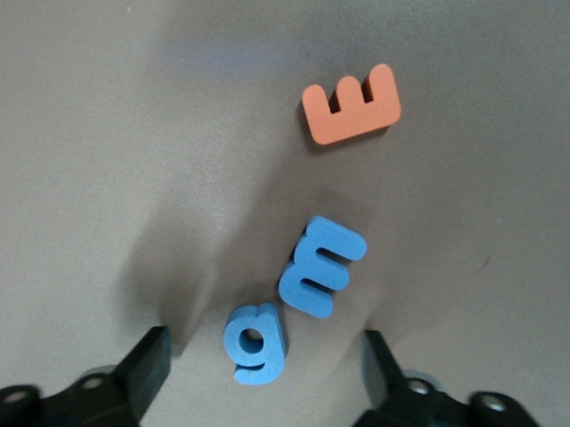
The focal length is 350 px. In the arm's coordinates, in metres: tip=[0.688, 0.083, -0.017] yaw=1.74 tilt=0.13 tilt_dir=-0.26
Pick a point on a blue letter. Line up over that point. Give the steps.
Blue letter: pixel (260, 359)
Spot straight below the gripper: (266, 347)
Error right in the picture ≈ 0.000 m
Error up in the picture ≈ 0.007 m (as if seen from straight overhead; perspective puts the point's pixel below the landing spot)
Picture right, in the arm's axes = (cos(yaw), sin(yaw)) = (cos(1.74), sin(1.74)) = (-0.168, 0.986)
Picture up, in the arm's axes = (-sin(yaw), cos(yaw)) = (-0.986, -0.168)
Move = error right * picture right + error up * picture up = 0.000 * (-0.168, 0.986) + 0.007 * (-0.986, -0.168) = (-0.007, -0.001) m
New position = tip + move = (0.688, 0.083) + (-0.007, -0.001) = (0.681, 0.082) m
Distance to move = sqrt((-0.007)^2 + (-0.001)^2) = 0.007 m
Lined up already (within 0.02 m)? 0.007 < 0.02, so yes
